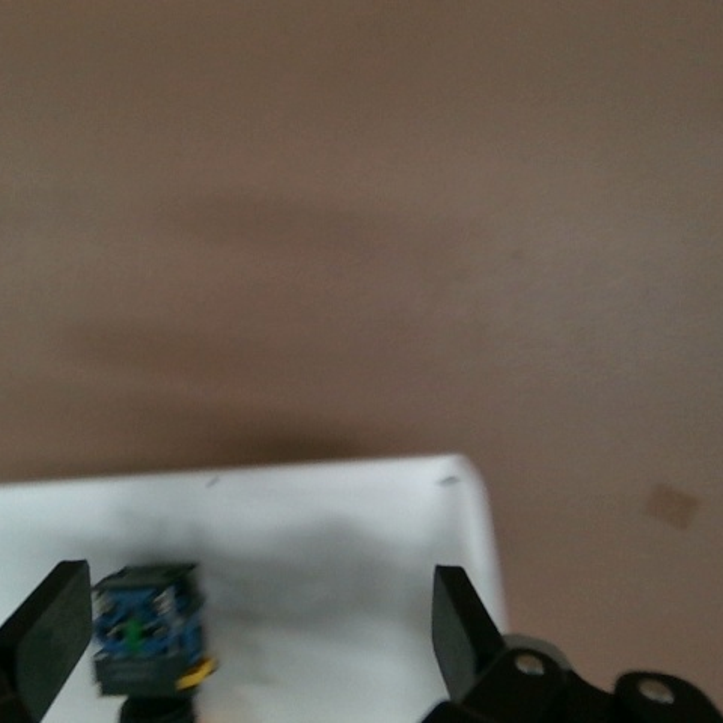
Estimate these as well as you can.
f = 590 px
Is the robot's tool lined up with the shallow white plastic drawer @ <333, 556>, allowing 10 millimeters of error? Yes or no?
no

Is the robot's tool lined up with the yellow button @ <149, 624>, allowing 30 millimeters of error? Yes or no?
no

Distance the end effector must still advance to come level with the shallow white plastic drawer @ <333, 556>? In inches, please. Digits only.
2.4

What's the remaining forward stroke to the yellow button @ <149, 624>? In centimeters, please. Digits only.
5.4

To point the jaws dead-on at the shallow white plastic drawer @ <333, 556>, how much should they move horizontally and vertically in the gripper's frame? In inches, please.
0.9 to the right and 0.9 down

